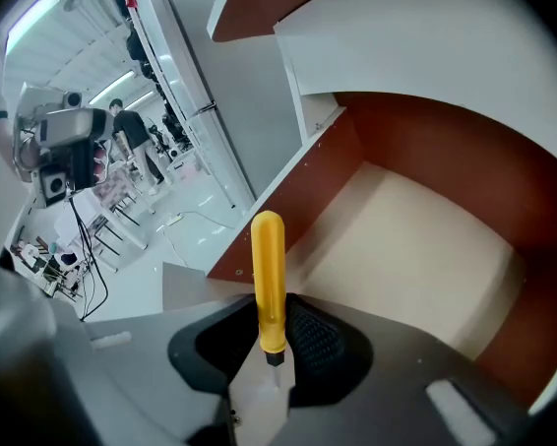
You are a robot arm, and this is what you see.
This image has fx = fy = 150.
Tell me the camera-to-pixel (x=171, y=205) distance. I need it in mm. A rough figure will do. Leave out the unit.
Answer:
1763
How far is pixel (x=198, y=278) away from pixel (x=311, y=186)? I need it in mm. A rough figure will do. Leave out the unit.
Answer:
191
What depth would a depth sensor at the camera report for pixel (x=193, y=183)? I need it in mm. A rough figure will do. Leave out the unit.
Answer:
1948
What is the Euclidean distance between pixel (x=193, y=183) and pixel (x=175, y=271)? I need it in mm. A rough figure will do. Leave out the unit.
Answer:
2200
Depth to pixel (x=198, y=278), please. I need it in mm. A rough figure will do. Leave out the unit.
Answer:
173
